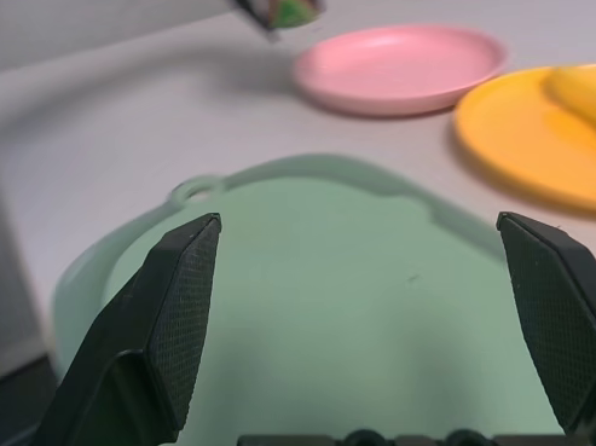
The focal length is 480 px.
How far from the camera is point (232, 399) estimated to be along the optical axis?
194mm

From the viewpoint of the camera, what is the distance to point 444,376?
0.188 meters

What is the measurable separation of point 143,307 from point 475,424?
137mm

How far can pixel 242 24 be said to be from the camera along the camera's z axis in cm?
66.0

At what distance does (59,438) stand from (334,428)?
12.9 centimetres

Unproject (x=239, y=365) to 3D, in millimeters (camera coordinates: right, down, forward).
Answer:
(-24, 60, 206)

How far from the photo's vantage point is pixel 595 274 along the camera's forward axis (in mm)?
90

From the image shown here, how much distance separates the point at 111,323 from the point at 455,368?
5.82 inches

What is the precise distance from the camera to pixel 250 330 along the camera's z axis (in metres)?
0.220

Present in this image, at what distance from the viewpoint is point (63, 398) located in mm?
73

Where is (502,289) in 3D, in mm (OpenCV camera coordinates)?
(96, 31, 220)

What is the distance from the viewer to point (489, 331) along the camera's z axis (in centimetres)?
20.3

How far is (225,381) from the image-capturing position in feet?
0.659

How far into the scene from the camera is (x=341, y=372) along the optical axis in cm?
19.6

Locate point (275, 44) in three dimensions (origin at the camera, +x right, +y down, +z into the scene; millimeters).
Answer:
(-28, -221, 578)
